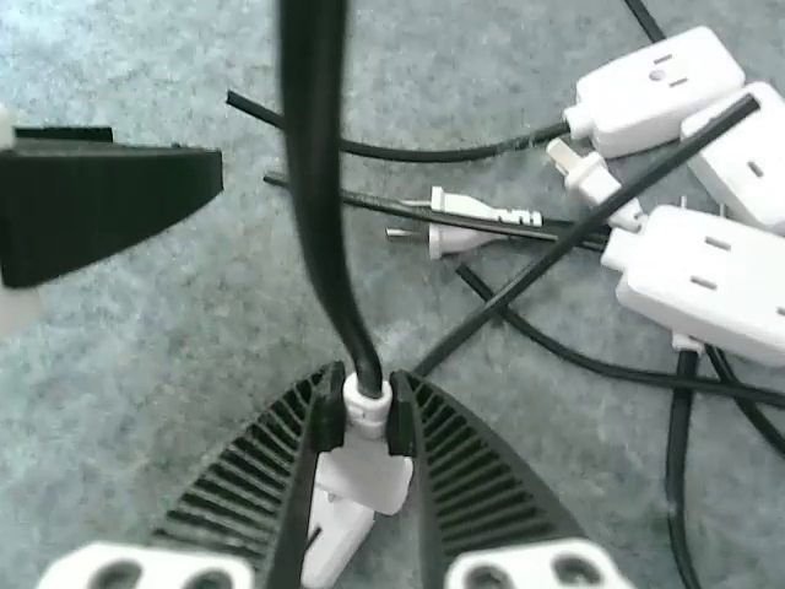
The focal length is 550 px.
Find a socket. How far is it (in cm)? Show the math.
Pixel: (655, 87)
Edges: (636, 52), (672, 139)
Size in the image = √((672 − 636)² + (139 − 52)²) = 94 px
True size ≈ 3.4 cm
Distance = focal length × true size ÷ size in the image = 550 × 3.4 ÷ 94 = 19.9 cm
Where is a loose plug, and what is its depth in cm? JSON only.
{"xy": [472, 233], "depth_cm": 18.7}
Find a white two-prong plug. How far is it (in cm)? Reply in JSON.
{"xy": [361, 468], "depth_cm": 12.7}
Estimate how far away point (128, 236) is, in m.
0.117
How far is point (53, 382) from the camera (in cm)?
19.3
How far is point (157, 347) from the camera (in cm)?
19.4
